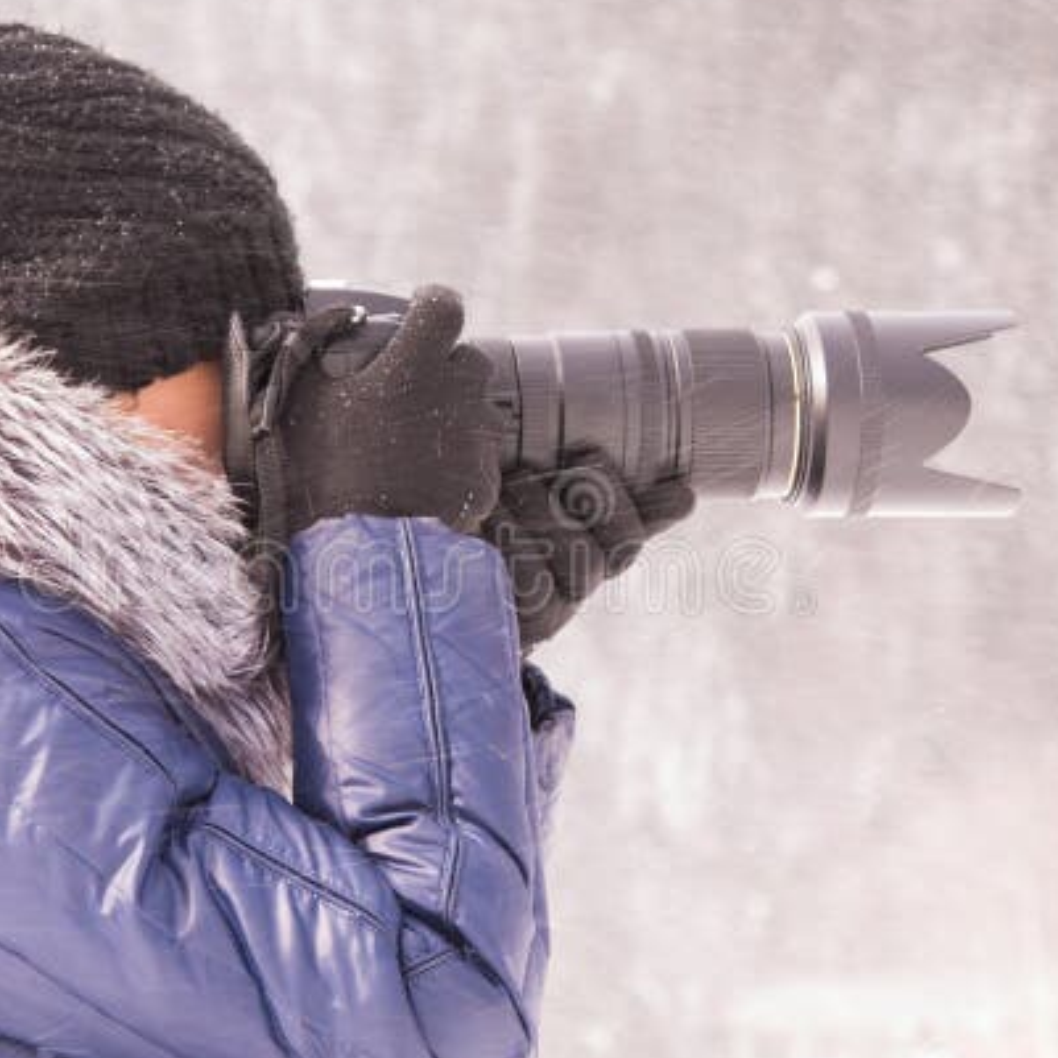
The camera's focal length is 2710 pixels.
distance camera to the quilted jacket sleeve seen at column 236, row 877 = 110.1 cm.
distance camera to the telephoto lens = 134.2 cm.
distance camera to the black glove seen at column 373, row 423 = 118.4 cm.
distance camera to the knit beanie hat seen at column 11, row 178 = 118.8 cm.
